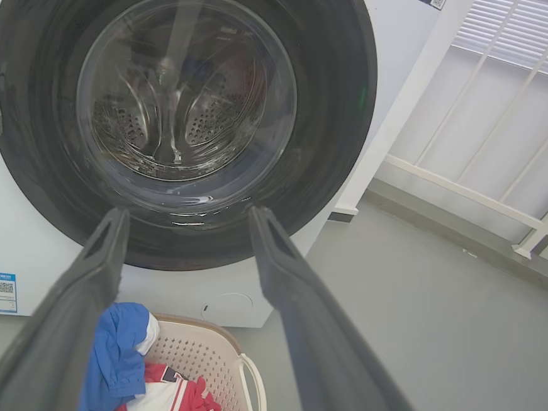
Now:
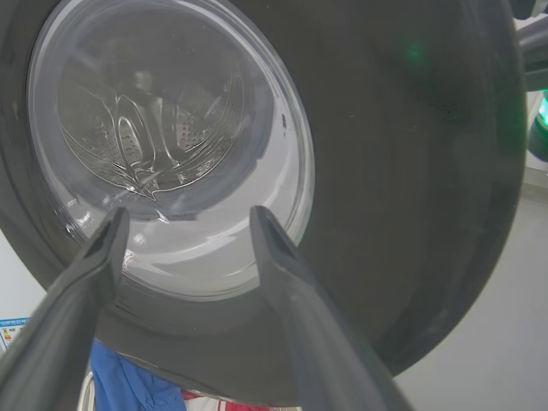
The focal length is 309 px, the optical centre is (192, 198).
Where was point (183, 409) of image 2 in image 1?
[142, 390]
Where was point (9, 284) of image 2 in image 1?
out of view
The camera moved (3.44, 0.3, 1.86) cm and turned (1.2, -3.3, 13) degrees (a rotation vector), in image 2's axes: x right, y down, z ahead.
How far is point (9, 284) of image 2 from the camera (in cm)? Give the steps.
In image 1: out of view, so can't triangulate
Depth ~ 49.6 cm
